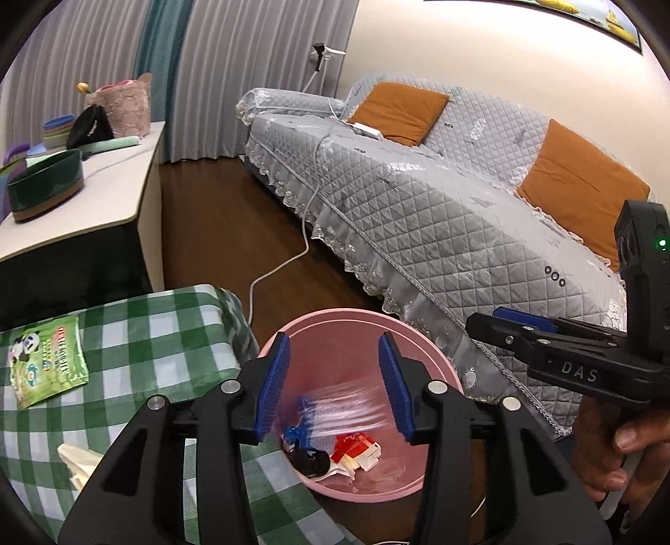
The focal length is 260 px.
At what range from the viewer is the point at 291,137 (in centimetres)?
93.2

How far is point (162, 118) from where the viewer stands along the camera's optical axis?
49.77 inches

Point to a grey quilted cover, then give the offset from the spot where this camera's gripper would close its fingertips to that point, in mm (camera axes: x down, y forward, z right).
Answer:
[440, 201], offset (-184, 363, 220)

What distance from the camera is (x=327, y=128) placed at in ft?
3.269

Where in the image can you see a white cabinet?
(105,197)

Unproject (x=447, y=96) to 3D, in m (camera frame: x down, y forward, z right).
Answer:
(-0.906, 0.998, 0.577)

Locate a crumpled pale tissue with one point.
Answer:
(80,461)

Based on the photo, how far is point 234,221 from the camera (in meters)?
1.058

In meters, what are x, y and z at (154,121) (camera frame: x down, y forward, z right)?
(-1.064, 1.236, -1.269)

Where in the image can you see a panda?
(46, 365)

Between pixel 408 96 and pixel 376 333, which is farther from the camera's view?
pixel 408 96

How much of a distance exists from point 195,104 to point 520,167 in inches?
81.97

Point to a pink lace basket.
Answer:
(122, 109)

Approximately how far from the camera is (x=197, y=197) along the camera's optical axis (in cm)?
119.1

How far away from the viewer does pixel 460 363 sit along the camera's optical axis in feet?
1.630

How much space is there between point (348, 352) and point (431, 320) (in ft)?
0.935

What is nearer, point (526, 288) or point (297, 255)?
point (526, 288)

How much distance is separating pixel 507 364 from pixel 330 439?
0.365 m

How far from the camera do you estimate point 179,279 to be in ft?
2.326

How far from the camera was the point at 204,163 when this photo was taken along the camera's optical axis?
66.47 inches

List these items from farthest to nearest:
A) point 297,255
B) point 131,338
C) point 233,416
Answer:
1. point 297,255
2. point 131,338
3. point 233,416

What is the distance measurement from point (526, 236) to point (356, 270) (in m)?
0.474

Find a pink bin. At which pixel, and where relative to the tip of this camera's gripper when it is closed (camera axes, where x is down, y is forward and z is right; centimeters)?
[412, 339], offset (5.7, 21.1, 10.8)
